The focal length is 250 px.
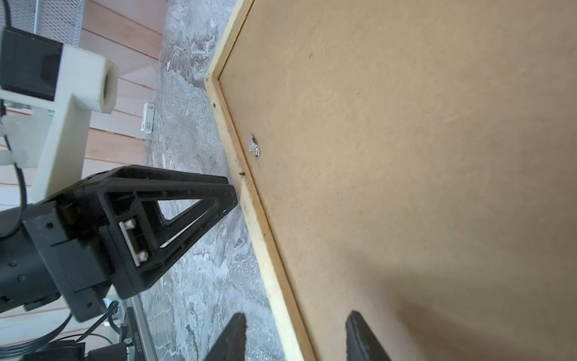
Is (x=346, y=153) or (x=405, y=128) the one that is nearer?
(x=405, y=128)

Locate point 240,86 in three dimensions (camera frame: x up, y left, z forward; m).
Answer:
(0.079, 0.043, 0.225)

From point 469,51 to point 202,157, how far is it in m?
0.274

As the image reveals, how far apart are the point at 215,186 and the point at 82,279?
3.38 inches

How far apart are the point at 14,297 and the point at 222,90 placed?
0.203 m

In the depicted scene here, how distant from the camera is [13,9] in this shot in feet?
1.490

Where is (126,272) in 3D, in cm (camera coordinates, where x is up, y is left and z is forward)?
(-5.1, 9.5, 14.8)

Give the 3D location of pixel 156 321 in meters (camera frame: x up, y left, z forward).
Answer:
(-0.198, 0.197, 0.372)

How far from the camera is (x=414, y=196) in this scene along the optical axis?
0.100 m

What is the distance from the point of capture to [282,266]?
0.514ft

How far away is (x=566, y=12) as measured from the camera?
0.239ft

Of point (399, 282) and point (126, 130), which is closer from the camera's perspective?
point (399, 282)

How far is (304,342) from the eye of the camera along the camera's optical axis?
0.134 m

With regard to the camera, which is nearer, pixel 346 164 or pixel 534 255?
pixel 534 255

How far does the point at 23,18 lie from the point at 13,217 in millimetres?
533

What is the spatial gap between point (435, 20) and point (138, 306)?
23.20 inches

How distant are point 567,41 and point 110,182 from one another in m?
0.204

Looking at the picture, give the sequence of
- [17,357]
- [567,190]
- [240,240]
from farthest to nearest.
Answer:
[17,357] → [240,240] → [567,190]

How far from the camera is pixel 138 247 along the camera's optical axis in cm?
15.7

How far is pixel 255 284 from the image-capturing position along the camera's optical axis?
19.5 centimetres

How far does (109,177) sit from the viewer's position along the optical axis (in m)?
0.166

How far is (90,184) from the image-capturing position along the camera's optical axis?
0.483 ft

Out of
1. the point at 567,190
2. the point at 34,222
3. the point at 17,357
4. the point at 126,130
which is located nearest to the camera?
the point at 567,190
